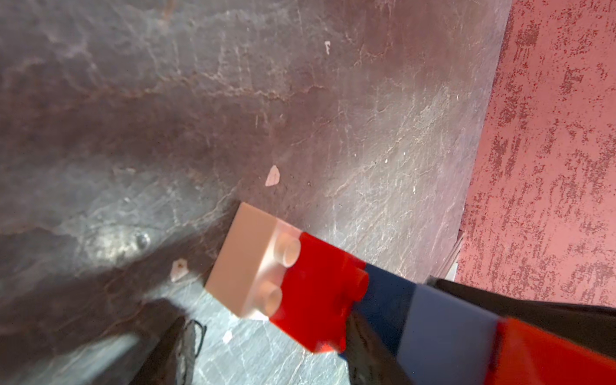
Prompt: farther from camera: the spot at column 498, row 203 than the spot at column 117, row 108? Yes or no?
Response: Yes

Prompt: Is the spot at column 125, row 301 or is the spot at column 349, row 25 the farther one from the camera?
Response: The spot at column 349, row 25

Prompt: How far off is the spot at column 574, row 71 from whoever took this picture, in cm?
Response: ~58.6 cm

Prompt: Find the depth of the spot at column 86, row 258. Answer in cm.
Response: ~6.7 cm

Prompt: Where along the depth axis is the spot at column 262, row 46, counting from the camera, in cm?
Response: ~9.6 cm

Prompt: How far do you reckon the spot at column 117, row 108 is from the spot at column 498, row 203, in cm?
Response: ~77.7 cm

